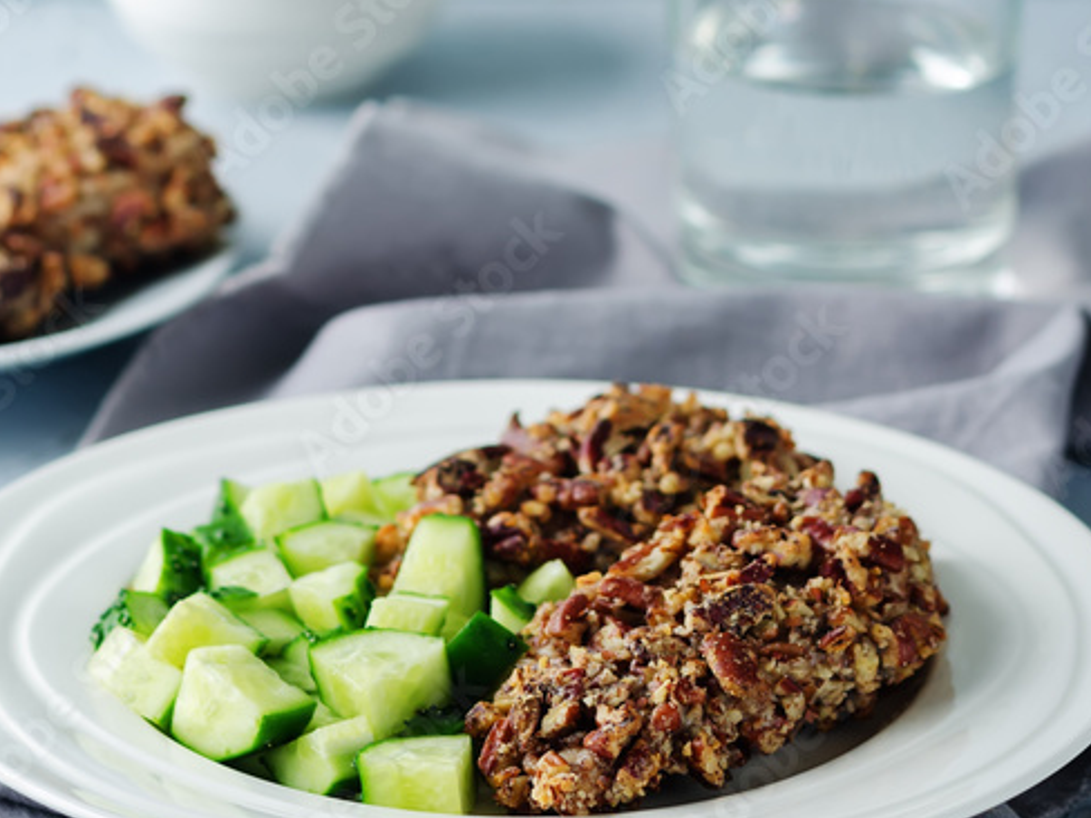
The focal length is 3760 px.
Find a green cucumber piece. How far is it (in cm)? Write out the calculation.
Location: (235, 702)
Edges: (177, 693), (309, 716)
Apparent span = √((309 − 177)² + (716 − 693)²) = 134 px
Physical span ≈ 2.5 cm
Depth = focal length × physical span ÷ apparent span = 3760 × 2.5 ÷ 134 = 70.1 cm
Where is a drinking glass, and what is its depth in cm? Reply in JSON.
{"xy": [843, 50], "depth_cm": 95.2}
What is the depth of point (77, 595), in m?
0.766
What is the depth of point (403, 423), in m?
0.840
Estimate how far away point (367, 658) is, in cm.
72.2
